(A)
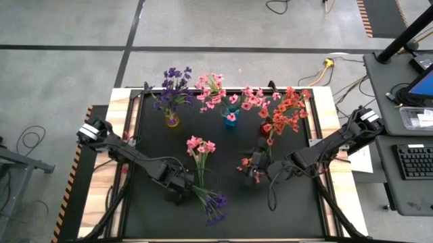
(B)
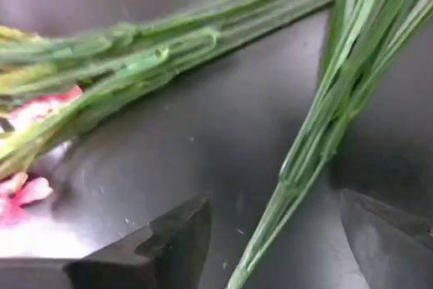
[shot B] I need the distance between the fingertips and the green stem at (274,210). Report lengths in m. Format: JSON {"result_m": 0.019}
